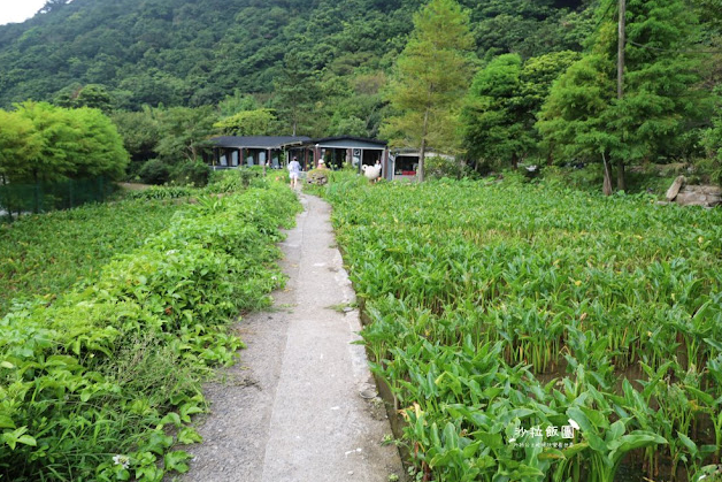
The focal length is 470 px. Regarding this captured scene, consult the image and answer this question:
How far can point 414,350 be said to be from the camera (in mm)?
2875

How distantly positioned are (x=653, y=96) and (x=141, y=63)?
8342 centimetres

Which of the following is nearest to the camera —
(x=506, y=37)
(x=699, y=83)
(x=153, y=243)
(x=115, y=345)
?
(x=115, y=345)

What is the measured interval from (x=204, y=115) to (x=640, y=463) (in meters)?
37.0

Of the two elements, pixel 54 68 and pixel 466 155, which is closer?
pixel 466 155

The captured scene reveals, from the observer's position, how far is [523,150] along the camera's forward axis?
81.2ft

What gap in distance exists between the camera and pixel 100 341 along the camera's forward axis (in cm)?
284

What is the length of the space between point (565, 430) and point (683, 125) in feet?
54.9

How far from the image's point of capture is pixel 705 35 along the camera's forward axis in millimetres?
19737

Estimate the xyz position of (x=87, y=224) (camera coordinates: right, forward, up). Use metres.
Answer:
(-9.64, 16.57, 0.57)

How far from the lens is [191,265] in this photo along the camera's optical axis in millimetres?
4263

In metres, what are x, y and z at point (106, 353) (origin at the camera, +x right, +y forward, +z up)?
(-1.56, 2.87, -0.69)

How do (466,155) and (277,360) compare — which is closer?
(277,360)

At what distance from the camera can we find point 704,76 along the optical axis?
16.0 m

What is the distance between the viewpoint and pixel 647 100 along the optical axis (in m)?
13.6

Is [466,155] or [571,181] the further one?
[466,155]

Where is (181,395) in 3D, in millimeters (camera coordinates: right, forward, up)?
(-1143, 2980, -979)

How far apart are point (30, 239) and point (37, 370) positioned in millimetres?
14820

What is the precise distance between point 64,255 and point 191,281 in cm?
979

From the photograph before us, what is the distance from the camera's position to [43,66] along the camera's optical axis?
73.0 metres

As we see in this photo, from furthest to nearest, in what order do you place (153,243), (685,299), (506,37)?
(506,37) → (153,243) → (685,299)

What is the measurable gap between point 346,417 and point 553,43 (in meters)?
42.9

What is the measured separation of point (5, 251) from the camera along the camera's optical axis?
1279 centimetres
